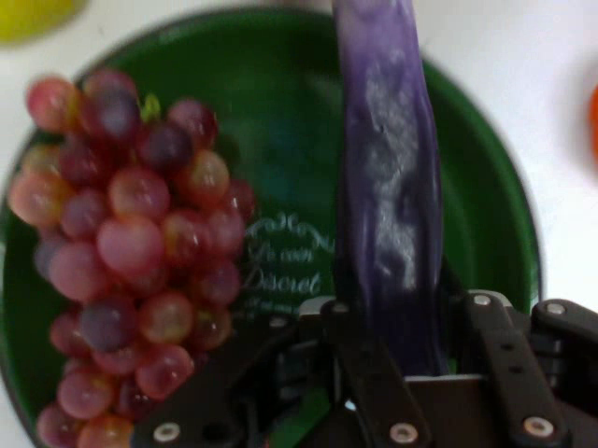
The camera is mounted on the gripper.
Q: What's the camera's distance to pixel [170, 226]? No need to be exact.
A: 21 centimeters.
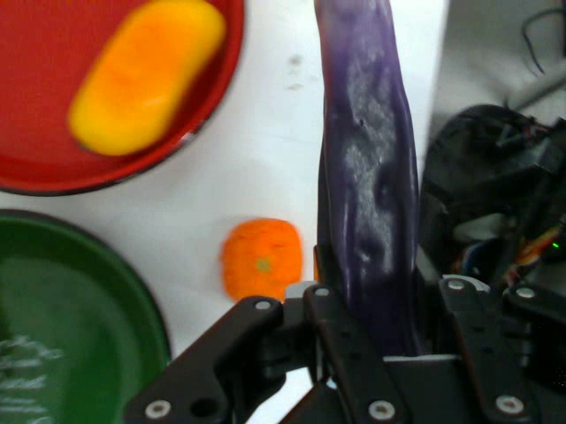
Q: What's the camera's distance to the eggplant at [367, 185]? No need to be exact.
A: 18 centimeters.
